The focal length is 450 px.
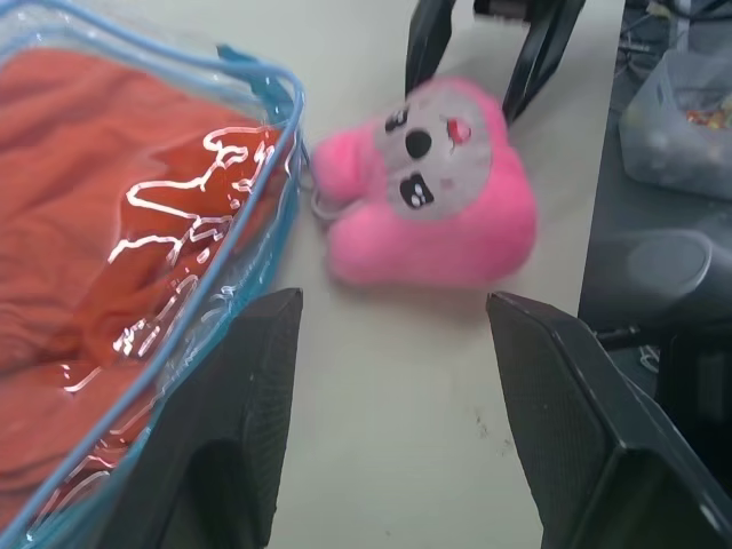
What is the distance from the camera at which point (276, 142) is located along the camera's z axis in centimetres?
21.2

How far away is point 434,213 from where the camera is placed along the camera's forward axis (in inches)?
7.43

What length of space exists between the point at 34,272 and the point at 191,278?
63 mm

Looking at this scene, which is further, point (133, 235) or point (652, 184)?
point (652, 184)

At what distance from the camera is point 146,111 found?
0.234m

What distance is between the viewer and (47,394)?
16.6 cm

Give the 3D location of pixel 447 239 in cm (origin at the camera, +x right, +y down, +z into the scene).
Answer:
(3.5, -1.6, 19.2)

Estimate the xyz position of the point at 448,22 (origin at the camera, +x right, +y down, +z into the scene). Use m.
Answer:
(0.045, -0.139, 0.243)

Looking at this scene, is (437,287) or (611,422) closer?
(611,422)

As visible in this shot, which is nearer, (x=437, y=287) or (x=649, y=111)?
(x=437, y=287)

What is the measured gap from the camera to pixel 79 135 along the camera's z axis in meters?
0.221

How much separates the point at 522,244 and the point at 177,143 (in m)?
0.164

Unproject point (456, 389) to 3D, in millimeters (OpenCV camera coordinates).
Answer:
(39, 48, 191)

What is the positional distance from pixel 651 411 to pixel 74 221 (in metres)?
0.217

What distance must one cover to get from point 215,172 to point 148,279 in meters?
0.056

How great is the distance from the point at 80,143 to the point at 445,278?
0.616 feet

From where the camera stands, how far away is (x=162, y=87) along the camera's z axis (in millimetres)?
249

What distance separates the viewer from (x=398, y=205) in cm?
19.6

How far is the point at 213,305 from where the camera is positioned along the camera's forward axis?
18.9 centimetres

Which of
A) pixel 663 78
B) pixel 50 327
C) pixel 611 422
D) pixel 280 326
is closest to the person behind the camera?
pixel 611 422

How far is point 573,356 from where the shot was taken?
0.222 ft

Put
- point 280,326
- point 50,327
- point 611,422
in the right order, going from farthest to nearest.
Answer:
point 50,327
point 280,326
point 611,422

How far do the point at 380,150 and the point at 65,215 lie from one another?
142 millimetres
